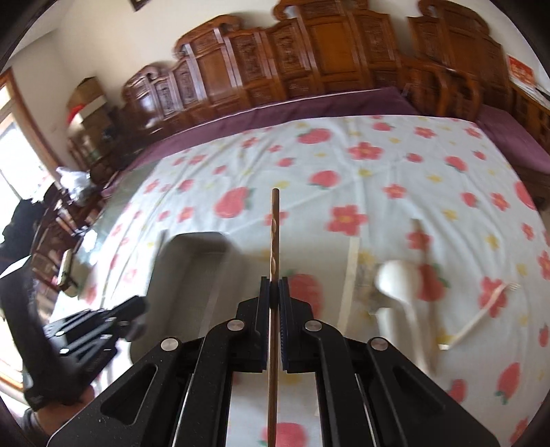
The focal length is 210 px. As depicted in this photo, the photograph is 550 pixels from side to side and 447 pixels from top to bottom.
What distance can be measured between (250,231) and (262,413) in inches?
10.02

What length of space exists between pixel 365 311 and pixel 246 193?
287mm

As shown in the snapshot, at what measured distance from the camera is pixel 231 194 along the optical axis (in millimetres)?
403

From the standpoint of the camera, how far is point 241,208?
1.208 feet

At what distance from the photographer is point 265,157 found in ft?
1.474

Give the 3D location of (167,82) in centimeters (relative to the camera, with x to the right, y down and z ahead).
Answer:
(-74.2, -104.4, 106.7)

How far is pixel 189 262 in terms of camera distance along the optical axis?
0.324 meters

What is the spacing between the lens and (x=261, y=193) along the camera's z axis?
37.6 cm

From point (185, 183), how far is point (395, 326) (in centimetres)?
53.0

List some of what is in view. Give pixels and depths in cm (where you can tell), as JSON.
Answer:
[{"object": "cream plastic fork", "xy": [481, 313]}, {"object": "tray", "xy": [193, 268], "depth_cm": 31.5}, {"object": "white spoon", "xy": [395, 279], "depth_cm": 19.4}]

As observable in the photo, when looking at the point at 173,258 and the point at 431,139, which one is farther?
the point at 431,139

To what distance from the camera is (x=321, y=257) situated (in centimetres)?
26.3

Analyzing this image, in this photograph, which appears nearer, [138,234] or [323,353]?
[323,353]

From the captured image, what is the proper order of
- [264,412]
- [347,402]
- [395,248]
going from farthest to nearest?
[395,248], [264,412], [347,402]

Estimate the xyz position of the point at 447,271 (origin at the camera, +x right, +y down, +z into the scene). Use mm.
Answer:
(209, 48, 189)

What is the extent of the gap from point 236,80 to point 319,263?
120.6 centimetres

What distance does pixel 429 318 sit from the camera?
170 mm

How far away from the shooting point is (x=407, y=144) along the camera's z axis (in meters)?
0.341
